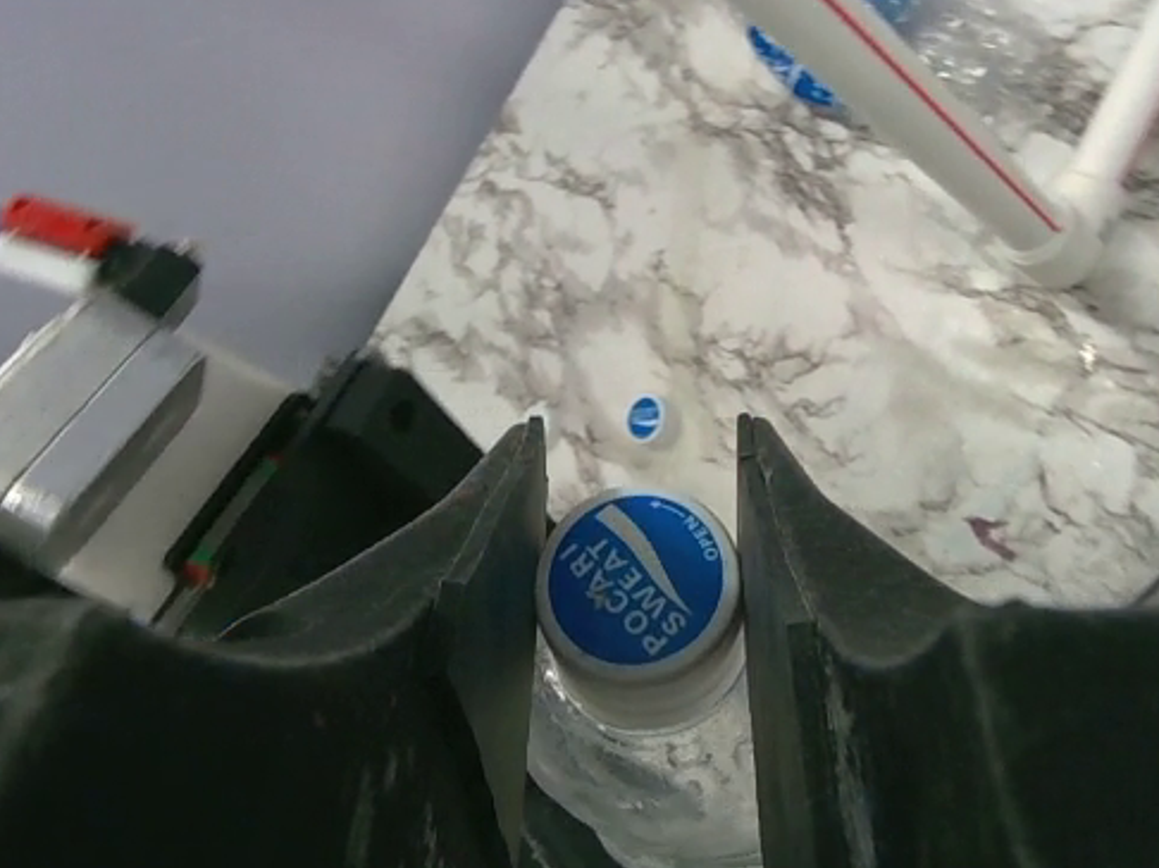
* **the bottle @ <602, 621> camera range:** 0.123 meters
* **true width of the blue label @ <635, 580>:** 0.023 meters
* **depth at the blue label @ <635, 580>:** 0.125 meters
